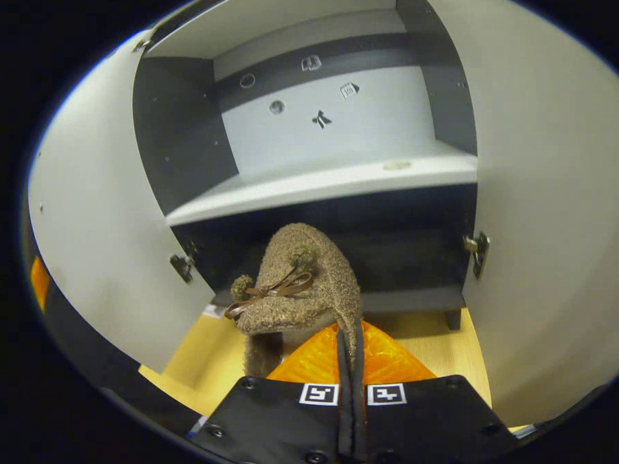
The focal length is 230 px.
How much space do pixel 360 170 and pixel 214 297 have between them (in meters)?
0.358

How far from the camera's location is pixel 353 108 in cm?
37.8

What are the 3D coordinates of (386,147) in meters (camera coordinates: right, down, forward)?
(0.153, -0.201, 0.405)

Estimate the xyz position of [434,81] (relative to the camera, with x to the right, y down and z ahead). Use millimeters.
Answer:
(186, -285, 235)

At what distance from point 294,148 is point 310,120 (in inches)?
3.22

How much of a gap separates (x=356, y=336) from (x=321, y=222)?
0.412 meters

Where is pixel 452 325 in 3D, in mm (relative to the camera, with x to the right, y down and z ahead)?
(252, 199, 307)

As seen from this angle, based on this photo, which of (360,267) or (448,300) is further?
(360,267)

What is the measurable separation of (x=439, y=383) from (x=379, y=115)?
0.471m

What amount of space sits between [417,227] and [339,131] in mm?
285

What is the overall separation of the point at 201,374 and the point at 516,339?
56.1 cm

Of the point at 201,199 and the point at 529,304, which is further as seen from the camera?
the point at 201,199

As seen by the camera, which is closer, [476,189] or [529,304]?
[529,304]

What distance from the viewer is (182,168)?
367 mm

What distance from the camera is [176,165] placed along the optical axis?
0.350m

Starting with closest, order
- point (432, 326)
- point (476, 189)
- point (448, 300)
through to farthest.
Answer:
point (476, 189) → point (448, 300) → point (432, 326)

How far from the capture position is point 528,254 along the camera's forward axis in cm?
9.9

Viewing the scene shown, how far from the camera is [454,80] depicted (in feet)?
0.512

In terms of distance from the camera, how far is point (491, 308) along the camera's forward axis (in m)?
0.159

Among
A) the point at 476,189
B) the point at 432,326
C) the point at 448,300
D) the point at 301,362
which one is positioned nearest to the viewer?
the point at 301,362

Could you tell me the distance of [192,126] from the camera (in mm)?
370

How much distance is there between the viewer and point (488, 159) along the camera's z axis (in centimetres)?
13.5

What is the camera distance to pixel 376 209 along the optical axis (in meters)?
0.451
